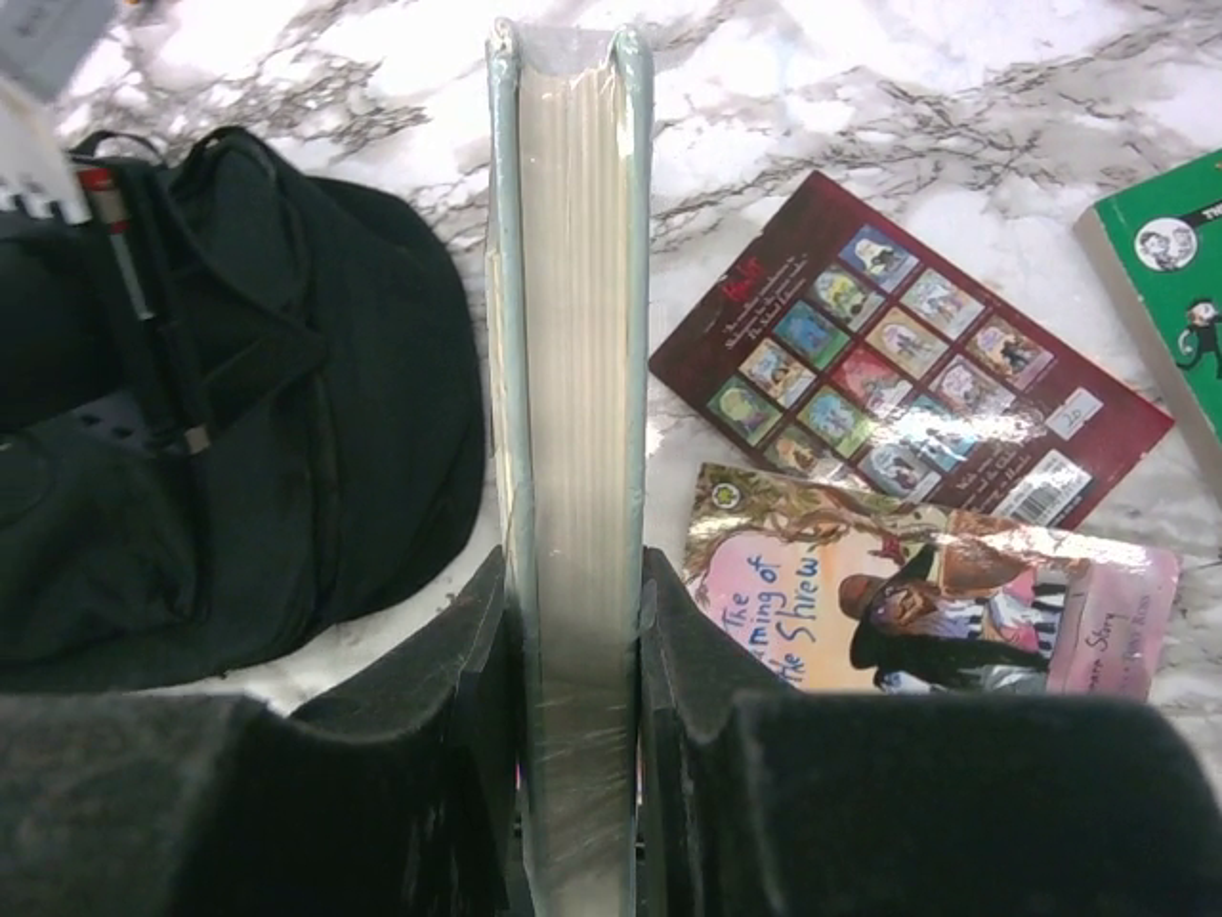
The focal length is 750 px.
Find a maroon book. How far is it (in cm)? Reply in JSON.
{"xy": [846, 354], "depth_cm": 35.2}
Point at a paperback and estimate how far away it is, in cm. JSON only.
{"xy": [854, 591], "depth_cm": 33.4}
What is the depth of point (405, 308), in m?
0.376
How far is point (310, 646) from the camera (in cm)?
43.8
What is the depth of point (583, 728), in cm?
10.8
